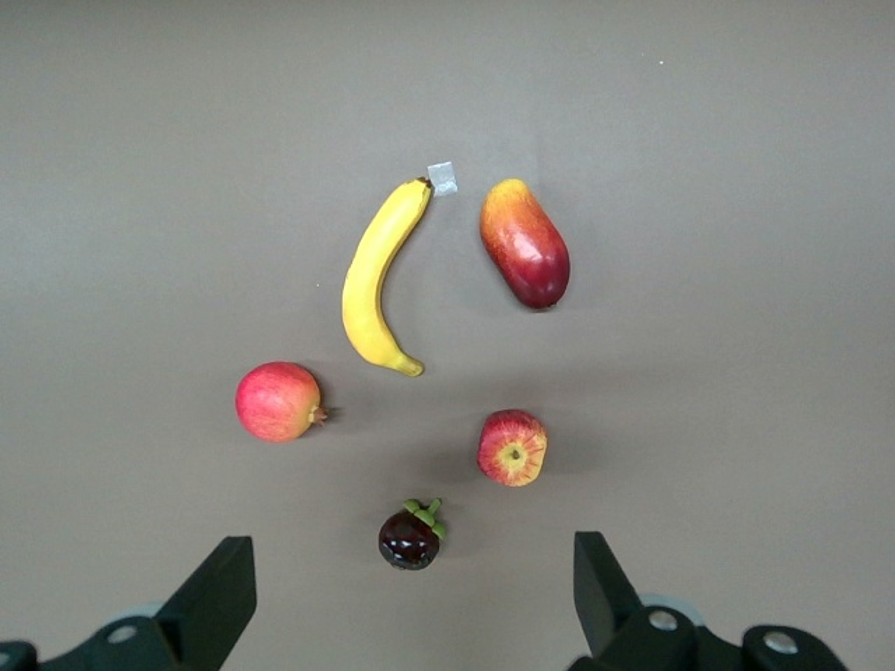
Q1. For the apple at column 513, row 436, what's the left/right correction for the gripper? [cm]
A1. 6.6 cm right, roughly.

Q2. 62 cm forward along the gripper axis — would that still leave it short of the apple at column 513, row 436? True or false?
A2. false

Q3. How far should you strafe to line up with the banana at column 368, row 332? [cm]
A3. Probably 6.9 cm left.

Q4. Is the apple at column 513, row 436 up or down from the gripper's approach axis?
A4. The gripper should go down.

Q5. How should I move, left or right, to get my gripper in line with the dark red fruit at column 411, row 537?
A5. Left, I think.

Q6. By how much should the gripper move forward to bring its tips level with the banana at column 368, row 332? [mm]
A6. 354 mm forward.

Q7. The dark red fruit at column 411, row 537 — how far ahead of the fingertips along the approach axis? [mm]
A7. 347 mm along the approach axis.

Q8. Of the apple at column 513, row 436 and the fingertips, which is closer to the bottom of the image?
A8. The fingertips are closer to the bottom edge than the apple at column 513, row 436.

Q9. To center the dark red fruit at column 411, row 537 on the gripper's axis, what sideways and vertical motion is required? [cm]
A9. Move 2.9 cm left and 15.9 cm down.

